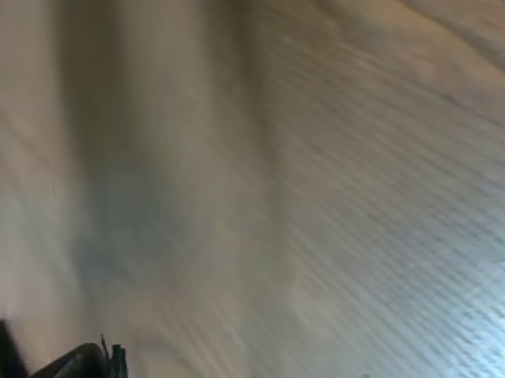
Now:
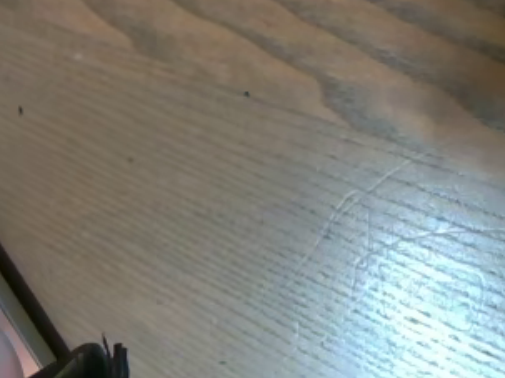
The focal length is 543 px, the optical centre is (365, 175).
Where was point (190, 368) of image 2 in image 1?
[332, 373]
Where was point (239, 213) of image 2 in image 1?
[415, 224]
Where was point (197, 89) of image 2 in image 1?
[397, 86]
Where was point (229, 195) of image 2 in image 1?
[408, 203]
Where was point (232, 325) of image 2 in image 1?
[384, 340]
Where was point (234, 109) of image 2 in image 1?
[432, 112]
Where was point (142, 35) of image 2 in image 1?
[352, 25]
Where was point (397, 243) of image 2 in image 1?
out of view
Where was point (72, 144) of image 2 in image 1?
[266, 124]
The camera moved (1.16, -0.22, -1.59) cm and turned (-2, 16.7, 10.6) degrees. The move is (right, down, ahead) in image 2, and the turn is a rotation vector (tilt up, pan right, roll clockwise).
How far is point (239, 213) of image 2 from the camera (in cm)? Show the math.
Match in image 1: (415, 224)
Lens distortion: small
Without the rotation = (415, 224) rotated by (2, -16.7, -10.6) degrees = (263, 210)
Disparity in x = 263 - 239 = 24 px
Pixels from centre = 263 - 365 = -102 px
Depth = (focal length * move right - pixels from centre * move ahead) / disparity = (543 * 1.16 - (-102) * (-1.59)) / 24 = (629.88 - 162.18) / 24 = 467.7 / 24 = 19.5 cm
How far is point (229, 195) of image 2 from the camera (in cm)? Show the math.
Match in image 1: (408, 203)
Lens distortion: small
Without the rotation = (408, 203) rotated by (2, -16.7, -10.6) degrees = (252, 191)
Disparity in x = 252 - 229 = 23 px
Pixels from centre = 252 - 365 = -113 px
Depth = (focal length * move right - pixels from centre * move ahead) / disparity = (543 * 1.16 - (-113) * (-1.59)) / 23 = (629.88 - 179.67) / 23 = 450.21 / 23 = 19.6 cm
